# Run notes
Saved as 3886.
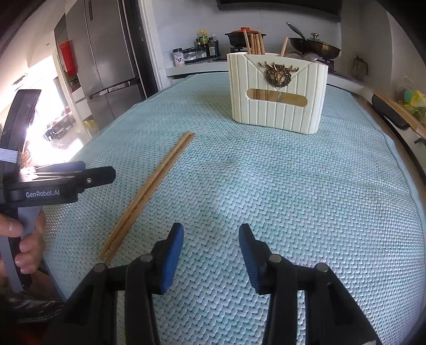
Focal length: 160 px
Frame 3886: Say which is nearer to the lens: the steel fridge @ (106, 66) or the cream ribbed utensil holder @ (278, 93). the cream ribbed utensil holder
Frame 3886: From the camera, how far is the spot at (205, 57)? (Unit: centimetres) 87.4 centimeters
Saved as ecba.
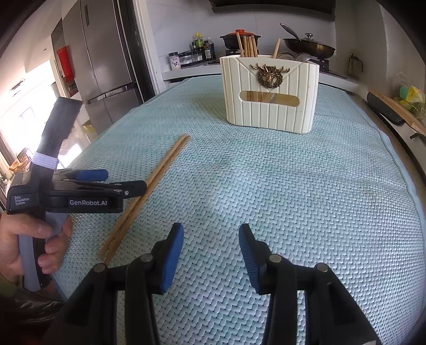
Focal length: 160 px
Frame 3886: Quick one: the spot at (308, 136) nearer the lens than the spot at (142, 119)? yes
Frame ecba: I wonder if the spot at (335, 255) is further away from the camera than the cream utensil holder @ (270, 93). no
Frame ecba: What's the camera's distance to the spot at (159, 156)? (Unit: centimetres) 24.9 centimeters
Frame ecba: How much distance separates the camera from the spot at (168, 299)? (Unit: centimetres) 10.7 centimeters
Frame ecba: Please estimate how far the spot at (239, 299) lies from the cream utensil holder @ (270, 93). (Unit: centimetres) 26.4 centimeters
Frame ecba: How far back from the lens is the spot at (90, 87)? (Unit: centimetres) 91.3 centimeters
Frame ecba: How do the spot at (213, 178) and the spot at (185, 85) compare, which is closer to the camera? the spot at (213, 178)
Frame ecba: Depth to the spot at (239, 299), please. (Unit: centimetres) 10.2 centimeters
